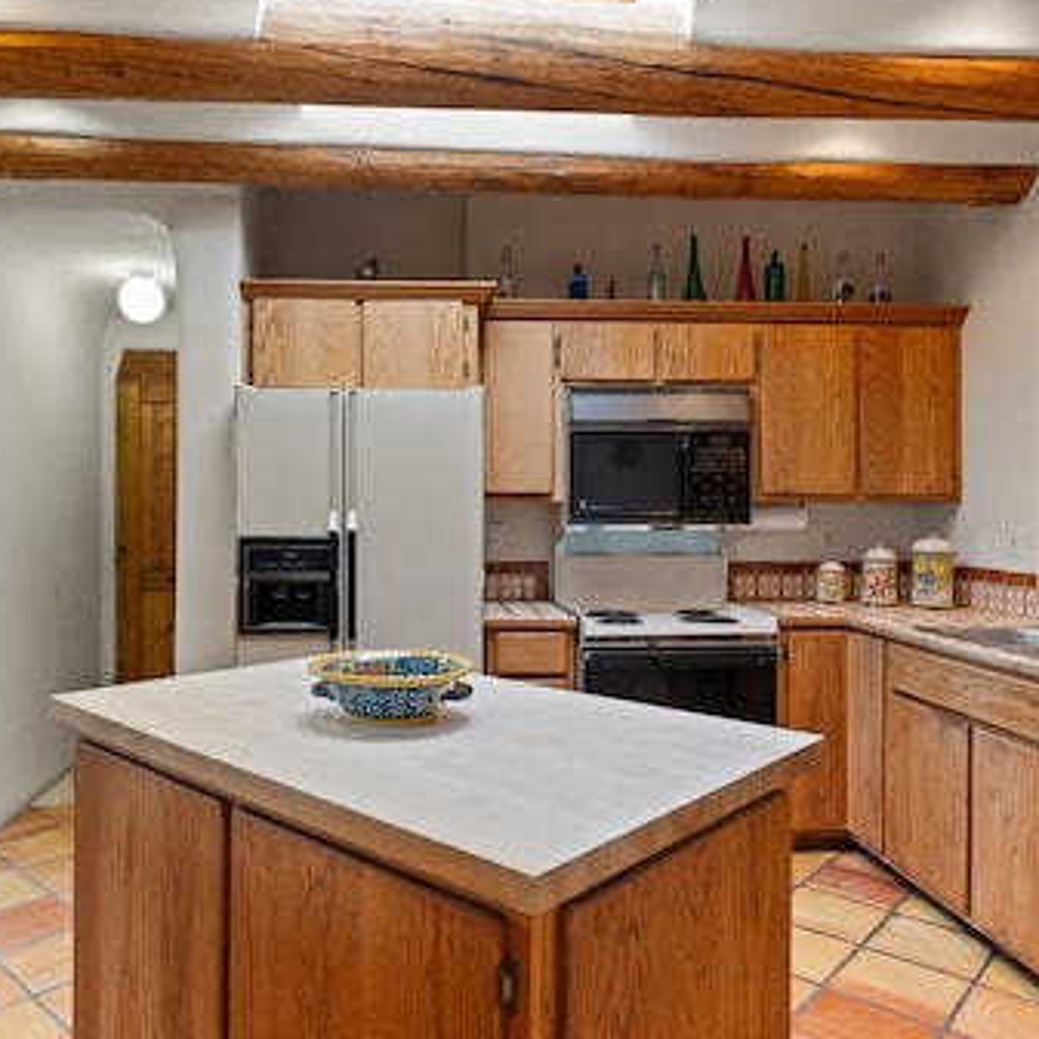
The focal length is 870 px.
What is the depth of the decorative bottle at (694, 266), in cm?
390.8
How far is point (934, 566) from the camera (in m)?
3.666
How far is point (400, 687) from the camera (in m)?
1.573
